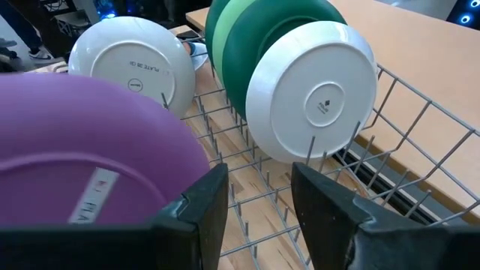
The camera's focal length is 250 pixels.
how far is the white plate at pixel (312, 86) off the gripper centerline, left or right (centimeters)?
8.8 centimeters right.

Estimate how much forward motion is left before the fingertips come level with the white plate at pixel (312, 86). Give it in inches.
9.7 inches.

